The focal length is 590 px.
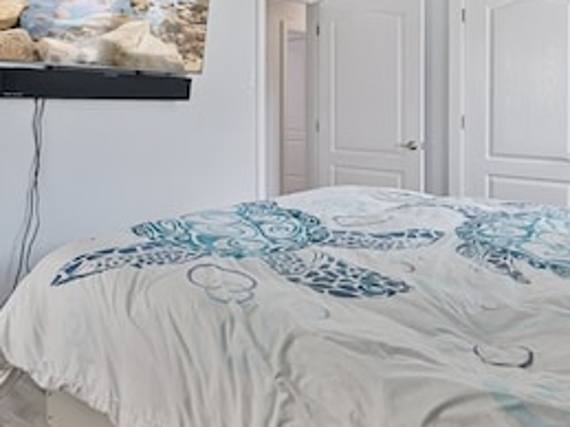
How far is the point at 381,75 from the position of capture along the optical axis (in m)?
4.40

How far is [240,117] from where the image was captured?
12.6 ft

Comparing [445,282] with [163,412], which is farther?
[445,282]

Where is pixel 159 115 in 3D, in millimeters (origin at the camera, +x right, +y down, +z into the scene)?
(-705, -549, 3182)

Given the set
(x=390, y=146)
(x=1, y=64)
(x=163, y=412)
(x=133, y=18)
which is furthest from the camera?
(x=390, y=146)

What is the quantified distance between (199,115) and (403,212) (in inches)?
59.2

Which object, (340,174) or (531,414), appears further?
(340,174)

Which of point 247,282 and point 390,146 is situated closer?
point 247,282

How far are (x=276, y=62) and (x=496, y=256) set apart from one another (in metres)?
4.24

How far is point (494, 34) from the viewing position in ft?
13.3

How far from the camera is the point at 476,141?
419cm

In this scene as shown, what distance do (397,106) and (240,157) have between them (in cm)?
124

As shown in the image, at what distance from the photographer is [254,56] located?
12.6ft

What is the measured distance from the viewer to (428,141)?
4.35m

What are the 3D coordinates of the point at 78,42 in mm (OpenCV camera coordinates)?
(-953, -788, 2518)

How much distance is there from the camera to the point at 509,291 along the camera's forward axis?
5.47 ft

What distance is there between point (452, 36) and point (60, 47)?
2737 mm

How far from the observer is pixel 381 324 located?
1.37 metres

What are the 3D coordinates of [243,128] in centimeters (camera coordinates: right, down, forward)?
(-29, -56, 385)

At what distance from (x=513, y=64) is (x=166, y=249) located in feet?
10.2

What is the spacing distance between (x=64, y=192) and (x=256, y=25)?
6.10ft

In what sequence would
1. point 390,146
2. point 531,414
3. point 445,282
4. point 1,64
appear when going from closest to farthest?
point 531,414 < point 445,282 < point 1,64 < point 390,146

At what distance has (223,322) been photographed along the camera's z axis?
1342 millimetres
